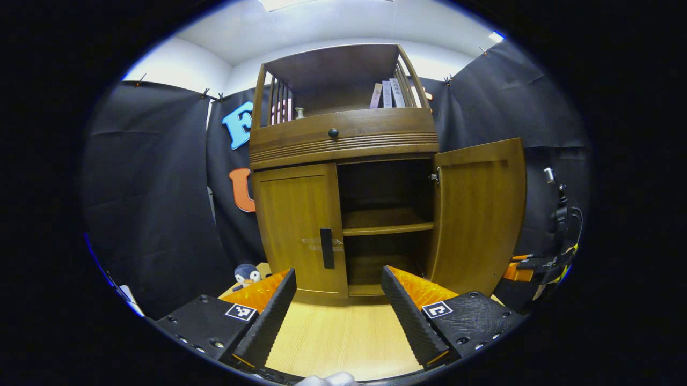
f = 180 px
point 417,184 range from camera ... 56.7 cm
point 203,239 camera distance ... 71.5 cm
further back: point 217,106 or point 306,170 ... point 217,106
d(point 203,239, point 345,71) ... 122.8 cm
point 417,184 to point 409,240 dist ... 34.1 cm
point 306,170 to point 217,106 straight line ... 108.0 cm
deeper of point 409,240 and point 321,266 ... point 409,240
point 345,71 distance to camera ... 57.2 cm
